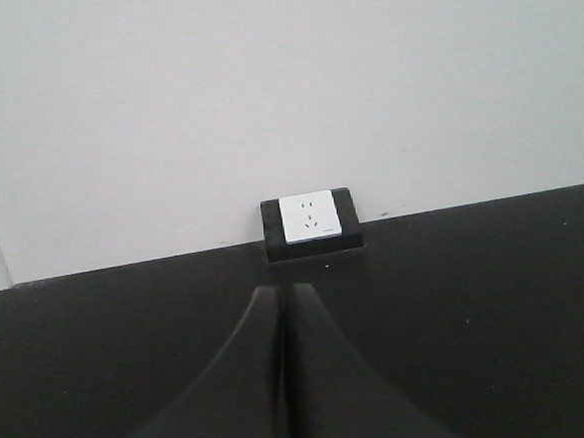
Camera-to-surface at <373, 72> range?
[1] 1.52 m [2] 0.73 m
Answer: [2] 0.73 m
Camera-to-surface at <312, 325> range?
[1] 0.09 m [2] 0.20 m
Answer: [1] 0.09 m
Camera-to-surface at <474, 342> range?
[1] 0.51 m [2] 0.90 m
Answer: [1] 0.51 m
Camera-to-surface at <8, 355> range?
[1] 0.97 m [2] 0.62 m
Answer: [2] 0.62 m
